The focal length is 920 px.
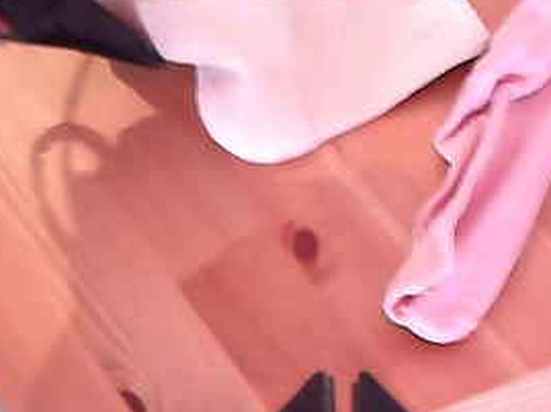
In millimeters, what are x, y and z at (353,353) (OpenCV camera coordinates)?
(32, 61, 379)

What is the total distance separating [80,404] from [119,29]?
0.158 metres

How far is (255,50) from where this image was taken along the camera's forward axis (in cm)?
40.8

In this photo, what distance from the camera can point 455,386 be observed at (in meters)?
0.366

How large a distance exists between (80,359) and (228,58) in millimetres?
144

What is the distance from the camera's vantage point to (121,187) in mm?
431

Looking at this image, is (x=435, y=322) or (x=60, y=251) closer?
(x=435, y=322)

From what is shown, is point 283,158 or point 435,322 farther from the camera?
point 283,158

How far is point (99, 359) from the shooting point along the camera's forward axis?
1.294 ft

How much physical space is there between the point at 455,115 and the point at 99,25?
0.157m

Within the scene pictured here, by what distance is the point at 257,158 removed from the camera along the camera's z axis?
1.391ft

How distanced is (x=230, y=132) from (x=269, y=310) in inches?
3.39

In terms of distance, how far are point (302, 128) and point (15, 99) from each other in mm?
146

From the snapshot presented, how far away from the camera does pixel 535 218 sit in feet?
1.281

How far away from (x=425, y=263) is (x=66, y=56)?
0.719ft

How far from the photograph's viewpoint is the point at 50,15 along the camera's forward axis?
36.0 cm

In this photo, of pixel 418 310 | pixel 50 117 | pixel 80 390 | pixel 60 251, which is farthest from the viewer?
pixel 50 117

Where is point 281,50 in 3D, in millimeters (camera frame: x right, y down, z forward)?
(3, -69, 413)

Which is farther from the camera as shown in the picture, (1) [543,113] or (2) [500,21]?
(2) [500,21]

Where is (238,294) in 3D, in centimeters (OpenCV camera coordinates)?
(-1.6, 3.8, 39.8)

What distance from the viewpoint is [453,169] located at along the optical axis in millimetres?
391

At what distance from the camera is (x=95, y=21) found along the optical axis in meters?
0.384

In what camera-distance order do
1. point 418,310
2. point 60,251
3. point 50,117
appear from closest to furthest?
point 418,310
point 60,251
point 50,117
